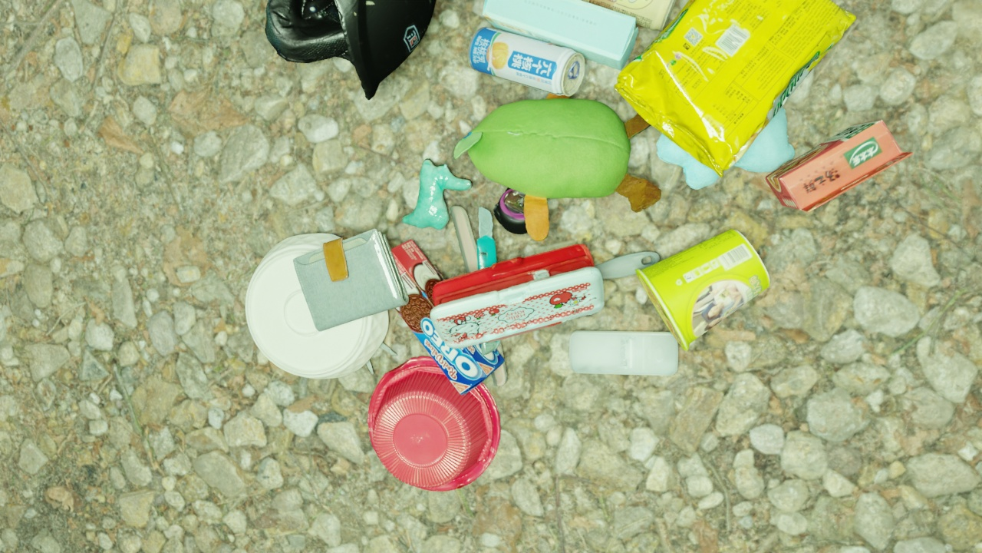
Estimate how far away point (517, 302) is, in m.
0.77
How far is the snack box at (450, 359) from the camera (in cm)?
91.5
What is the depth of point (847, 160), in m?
0.74
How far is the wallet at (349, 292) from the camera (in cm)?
88.7
